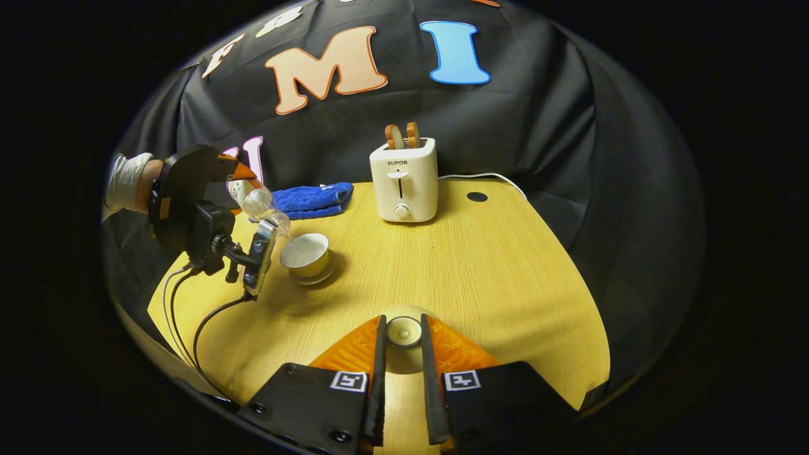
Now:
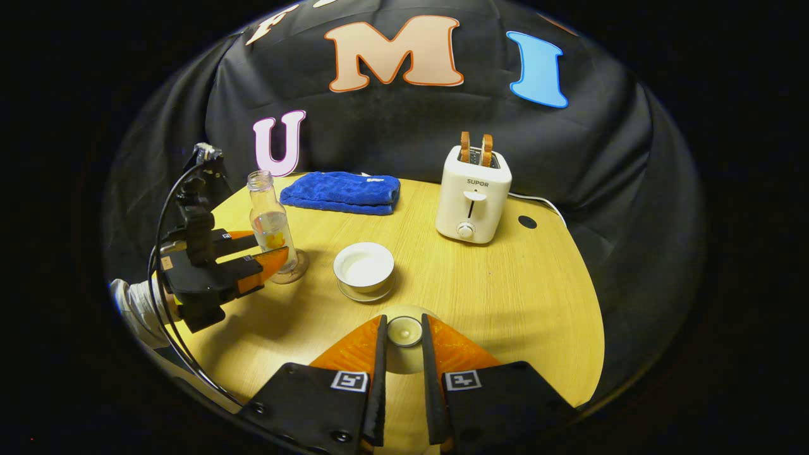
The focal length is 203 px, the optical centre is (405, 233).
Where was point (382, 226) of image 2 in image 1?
[333, 224]
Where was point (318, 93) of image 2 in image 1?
[269, 118]
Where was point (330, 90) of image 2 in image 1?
[277, 114]
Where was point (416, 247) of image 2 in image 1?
[361, 235]
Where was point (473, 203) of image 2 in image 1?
[400, 183]
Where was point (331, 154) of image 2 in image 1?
[291, 172]
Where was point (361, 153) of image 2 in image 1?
[317, 167]
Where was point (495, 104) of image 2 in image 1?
[421, 95]
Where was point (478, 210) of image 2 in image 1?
[407, 189]
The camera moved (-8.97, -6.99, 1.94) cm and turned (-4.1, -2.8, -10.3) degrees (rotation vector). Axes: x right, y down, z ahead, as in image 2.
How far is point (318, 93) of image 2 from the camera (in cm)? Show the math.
In image 1: (269, 118)
Lens distortion: too large to triangulate
Depth by eye ≈ 45.6 cm
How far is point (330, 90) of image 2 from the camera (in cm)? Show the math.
In image 1: (277, 114)
Lens distortion: too large to triangulate
Depth by eye ≈ 44.9 cm
